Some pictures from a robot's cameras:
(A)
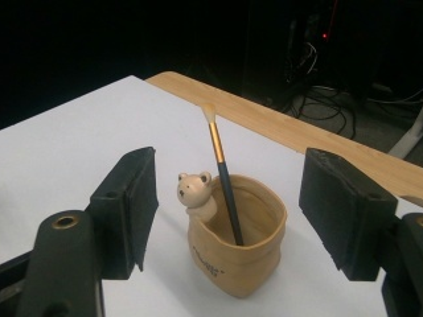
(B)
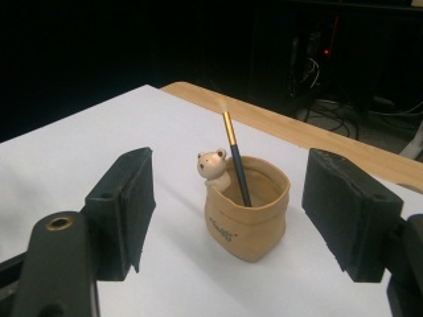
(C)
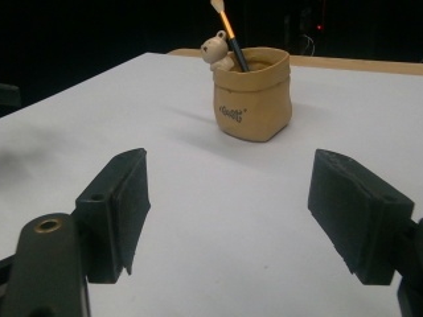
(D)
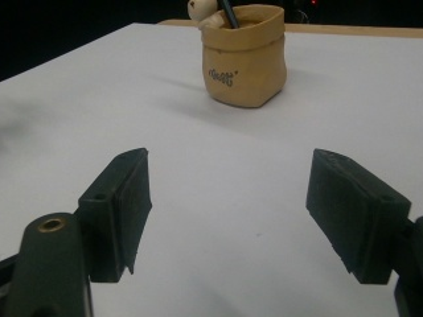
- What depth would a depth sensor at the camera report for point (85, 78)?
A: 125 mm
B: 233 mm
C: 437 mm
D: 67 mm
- C: 437 mm
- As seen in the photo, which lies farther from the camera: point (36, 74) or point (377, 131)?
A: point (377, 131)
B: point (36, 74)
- B: point (36, 74)
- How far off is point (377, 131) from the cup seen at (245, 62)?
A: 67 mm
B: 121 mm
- B: 121 mm
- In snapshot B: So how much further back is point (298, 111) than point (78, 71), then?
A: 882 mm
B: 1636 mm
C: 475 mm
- A: 882 mm
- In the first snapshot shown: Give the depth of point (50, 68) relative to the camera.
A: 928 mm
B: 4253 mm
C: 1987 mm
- A: 928 mm
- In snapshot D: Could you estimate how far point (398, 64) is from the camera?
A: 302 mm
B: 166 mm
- A: 302 mm
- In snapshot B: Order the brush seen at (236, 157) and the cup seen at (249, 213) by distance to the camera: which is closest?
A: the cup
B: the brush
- A: the cup
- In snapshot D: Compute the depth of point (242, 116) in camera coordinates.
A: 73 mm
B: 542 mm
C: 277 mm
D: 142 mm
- C: 277 mm
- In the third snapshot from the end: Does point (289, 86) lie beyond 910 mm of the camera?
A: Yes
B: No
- A: Yes
